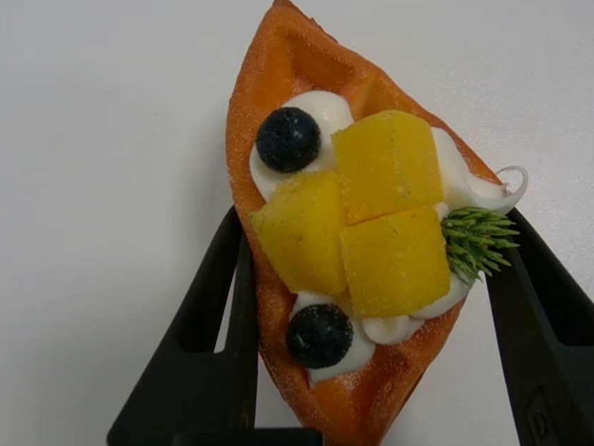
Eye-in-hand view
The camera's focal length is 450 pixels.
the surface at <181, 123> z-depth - 0.170 meters
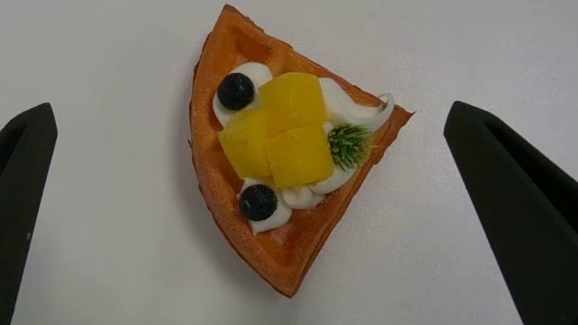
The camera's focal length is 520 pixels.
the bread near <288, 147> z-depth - 0.168 meters
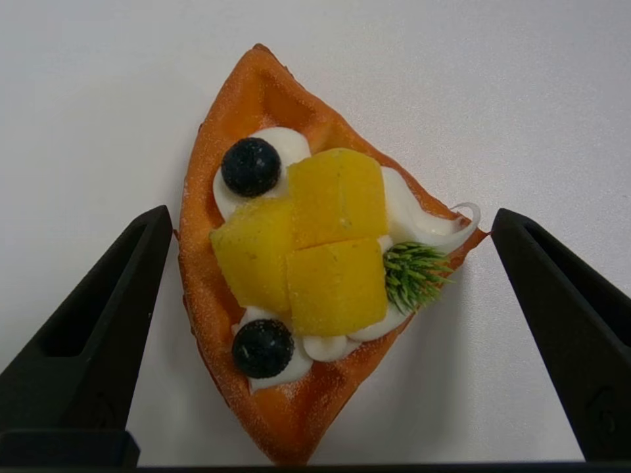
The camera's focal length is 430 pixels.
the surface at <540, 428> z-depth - 0.133 meters
